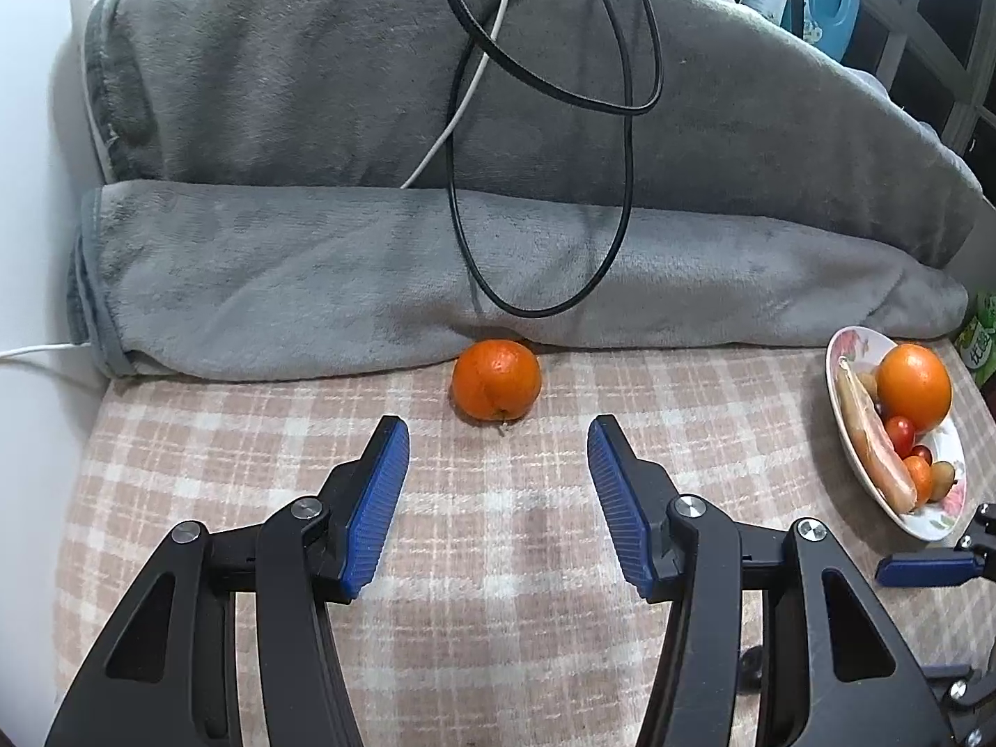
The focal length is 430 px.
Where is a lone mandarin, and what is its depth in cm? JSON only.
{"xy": [497, 380], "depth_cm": 18.4}
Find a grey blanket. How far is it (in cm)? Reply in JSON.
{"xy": [299, 271], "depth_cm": 19.4}
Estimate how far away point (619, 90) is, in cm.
19.0
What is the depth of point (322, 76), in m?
0.169
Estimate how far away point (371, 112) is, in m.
0.187
